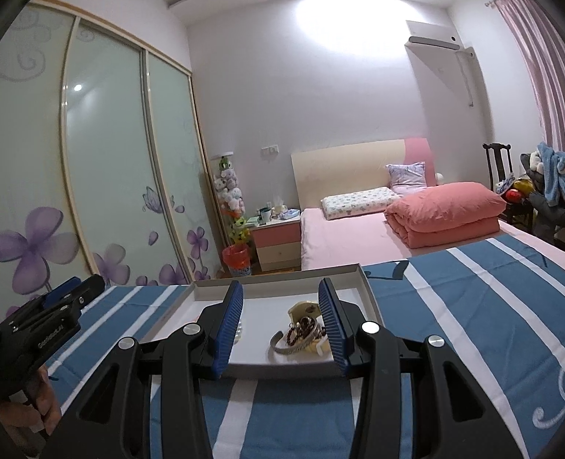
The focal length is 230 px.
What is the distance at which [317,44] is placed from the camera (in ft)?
5.87

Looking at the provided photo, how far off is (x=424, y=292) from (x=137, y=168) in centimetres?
159.4

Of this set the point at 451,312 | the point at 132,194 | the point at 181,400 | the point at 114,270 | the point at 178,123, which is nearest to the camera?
the point at 181,400

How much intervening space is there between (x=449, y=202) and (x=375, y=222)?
24.74 inches

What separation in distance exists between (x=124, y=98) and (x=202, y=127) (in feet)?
3.75

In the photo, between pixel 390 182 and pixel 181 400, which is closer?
pixel 181 400

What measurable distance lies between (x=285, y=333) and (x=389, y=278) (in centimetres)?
20.6

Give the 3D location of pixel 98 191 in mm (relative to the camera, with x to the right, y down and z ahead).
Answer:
(-975, -198, 896)

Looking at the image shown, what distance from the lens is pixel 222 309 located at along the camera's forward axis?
9.3cm

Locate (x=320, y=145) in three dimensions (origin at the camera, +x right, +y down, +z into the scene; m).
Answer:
(0.378, -0.825, 2.108)

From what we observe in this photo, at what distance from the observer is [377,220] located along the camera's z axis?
1562 millimetres

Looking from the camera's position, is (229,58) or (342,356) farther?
(229,58)

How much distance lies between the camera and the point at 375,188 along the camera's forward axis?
6.795ft

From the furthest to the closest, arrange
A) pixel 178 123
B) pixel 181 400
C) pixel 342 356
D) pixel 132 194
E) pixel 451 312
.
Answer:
pixel 178 123
pixel 132 194
pixel 451 312
pixel 342 356
pixel 181 400

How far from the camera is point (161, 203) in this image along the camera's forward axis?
148.5 centimetres

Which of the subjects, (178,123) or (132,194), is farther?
(178,123)

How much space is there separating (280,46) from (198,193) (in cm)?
178.8

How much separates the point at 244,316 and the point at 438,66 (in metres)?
3.07

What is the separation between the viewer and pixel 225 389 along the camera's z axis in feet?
0.69

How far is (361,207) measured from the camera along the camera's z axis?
173.6 centimetres

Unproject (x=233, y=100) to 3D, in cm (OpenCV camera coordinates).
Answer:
(-51.4, -134.0, 206.2)

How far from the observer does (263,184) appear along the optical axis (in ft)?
7.46

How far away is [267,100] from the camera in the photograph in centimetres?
203.4
